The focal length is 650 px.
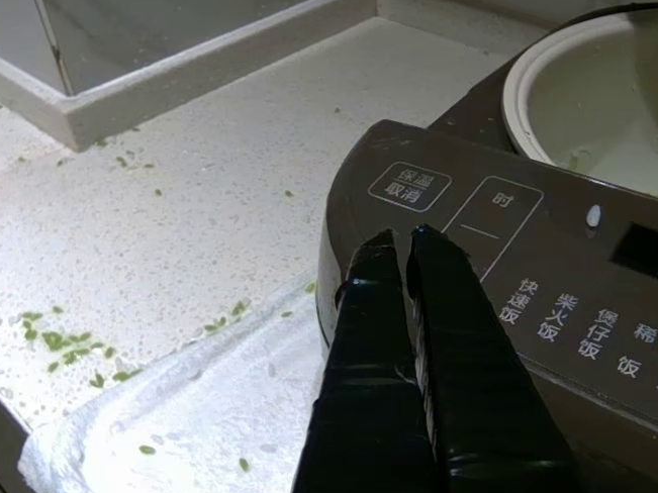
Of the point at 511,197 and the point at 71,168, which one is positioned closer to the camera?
the point at 511,197

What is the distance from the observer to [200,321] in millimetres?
425

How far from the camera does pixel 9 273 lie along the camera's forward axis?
0.474m

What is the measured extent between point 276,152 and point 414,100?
0.511 feet

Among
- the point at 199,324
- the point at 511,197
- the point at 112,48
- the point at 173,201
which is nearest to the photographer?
the point at 511,197

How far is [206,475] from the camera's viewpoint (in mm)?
333

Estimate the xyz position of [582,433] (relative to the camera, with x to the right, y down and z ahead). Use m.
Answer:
(0.056, 0.042, 0.139)

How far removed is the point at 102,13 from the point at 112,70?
4.8 centimetres

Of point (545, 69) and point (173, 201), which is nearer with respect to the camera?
point (545, 69)

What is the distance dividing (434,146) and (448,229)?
1.52 inches

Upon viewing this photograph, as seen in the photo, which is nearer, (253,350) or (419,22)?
(253,350)

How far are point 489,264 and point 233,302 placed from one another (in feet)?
0.943

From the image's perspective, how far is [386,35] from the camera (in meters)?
0.760

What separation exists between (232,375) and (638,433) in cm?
28.0

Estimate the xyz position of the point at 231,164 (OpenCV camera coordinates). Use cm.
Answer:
(-8.4, -7.0, 56.6)

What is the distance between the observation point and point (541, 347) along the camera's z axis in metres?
0.151

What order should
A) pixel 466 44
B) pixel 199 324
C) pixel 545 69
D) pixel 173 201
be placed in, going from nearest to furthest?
pixel 545 69, pixel 199 324, pixel 173 201, pixel 466 44

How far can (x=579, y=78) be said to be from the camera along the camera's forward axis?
0.342 meters

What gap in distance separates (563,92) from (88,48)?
416 mm

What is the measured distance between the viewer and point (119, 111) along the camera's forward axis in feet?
1.985

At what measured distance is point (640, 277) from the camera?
16.0cm

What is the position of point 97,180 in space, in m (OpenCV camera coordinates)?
(-0.195, -0.055, 0.558)

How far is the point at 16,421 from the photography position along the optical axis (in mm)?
376
